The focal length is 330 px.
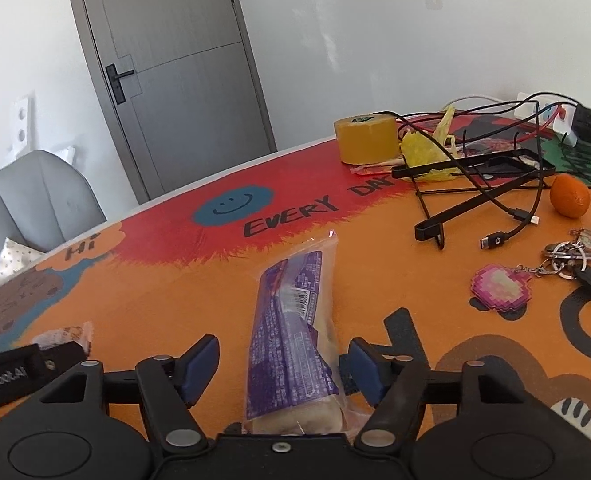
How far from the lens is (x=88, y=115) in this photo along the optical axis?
139.2 cm

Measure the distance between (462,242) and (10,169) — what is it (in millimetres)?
1020

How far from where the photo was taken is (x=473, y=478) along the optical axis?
0.04 meters

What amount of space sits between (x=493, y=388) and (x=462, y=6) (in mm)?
726

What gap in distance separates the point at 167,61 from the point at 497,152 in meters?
1.67

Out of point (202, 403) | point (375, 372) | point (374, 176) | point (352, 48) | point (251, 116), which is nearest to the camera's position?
point (375, 372)

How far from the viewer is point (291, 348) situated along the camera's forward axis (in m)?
0.13

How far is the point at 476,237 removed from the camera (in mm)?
229

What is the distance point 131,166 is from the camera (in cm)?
160.3

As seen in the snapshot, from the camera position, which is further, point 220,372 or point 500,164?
point 500,164

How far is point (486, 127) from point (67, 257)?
63.8cm

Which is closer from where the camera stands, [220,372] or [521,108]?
[220,372]

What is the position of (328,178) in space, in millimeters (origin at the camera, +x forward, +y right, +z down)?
(373, 37, -70)

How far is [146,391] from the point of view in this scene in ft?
0.23

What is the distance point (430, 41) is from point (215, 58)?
130.2 cm

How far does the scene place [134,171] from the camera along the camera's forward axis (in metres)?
1.62

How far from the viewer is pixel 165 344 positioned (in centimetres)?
20.0

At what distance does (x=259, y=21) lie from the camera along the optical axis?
4.461ft

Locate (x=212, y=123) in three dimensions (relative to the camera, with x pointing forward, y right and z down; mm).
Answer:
(1716, -450, -645)

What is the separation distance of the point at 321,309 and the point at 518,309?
125mm

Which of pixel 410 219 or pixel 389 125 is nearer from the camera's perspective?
pixel 410 219

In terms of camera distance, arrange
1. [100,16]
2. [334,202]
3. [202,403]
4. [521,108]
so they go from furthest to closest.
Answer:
[100,16] → [521,108] → [334,202] → [202,403]

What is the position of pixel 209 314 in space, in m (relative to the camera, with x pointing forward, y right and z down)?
(0.217, -0.058, 0.051)
